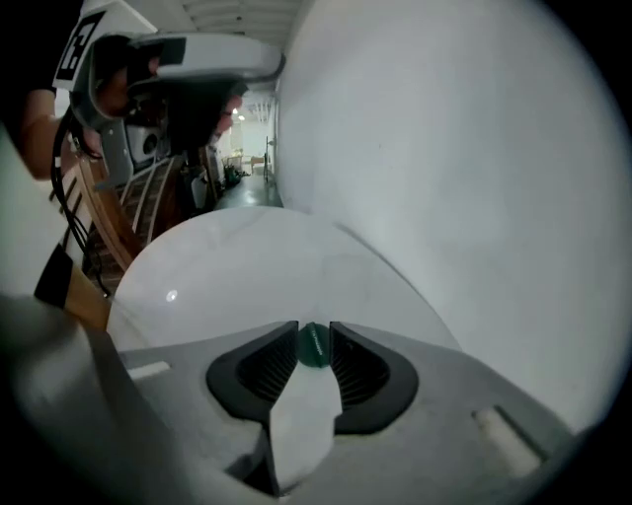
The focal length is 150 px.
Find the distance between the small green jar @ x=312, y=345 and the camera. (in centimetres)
16.1
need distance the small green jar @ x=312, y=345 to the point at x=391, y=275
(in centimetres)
20.5
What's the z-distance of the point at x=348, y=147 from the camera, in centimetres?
39.7
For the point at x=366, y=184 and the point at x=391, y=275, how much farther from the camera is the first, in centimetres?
7.2
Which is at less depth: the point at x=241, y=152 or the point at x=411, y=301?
point at x=411, y=301
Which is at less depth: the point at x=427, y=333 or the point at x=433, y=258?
point at x=427, y=333
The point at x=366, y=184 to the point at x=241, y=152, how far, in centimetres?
451.2
